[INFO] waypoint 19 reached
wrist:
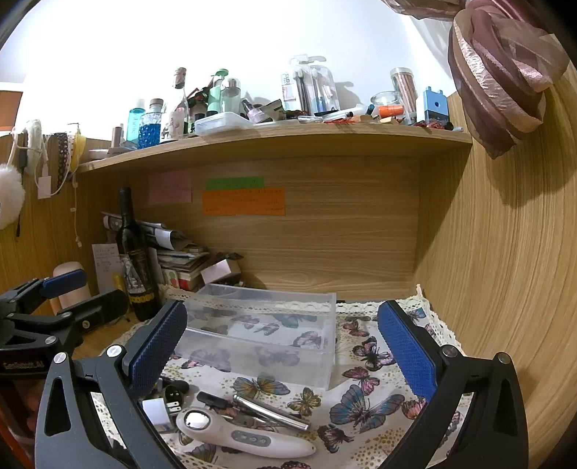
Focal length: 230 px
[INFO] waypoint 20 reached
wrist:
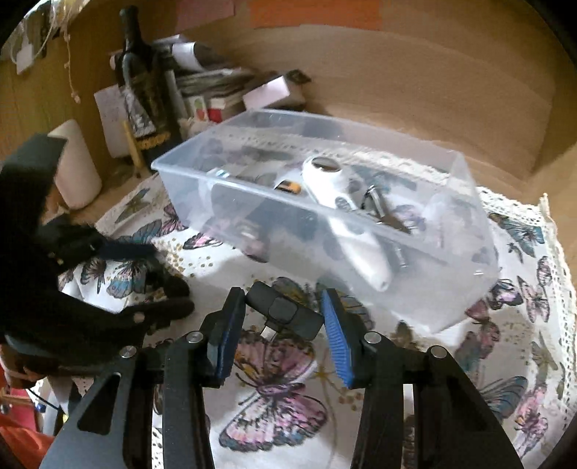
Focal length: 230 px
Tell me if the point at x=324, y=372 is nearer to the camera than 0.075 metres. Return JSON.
{"value": false}
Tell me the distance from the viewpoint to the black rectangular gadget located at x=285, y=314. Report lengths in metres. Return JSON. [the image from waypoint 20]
{"value_m": 0.114}
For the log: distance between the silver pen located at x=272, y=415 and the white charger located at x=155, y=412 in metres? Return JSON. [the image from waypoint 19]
{"value_m": 0.138}
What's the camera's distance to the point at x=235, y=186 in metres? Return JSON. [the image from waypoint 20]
{"value_m": 0.131}
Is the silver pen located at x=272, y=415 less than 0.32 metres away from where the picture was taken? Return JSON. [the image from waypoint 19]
{"value": true}
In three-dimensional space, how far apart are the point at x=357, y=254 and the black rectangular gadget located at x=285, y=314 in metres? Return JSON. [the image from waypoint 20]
{"value_m": 0.052}
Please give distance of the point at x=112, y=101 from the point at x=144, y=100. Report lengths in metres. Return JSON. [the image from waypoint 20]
{"value_m": 0.141}
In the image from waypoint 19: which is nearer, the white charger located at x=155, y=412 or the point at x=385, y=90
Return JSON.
{"value": "white charger located at x=155, y=412"}
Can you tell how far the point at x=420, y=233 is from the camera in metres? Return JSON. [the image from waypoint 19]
{"value_m": 0.463}
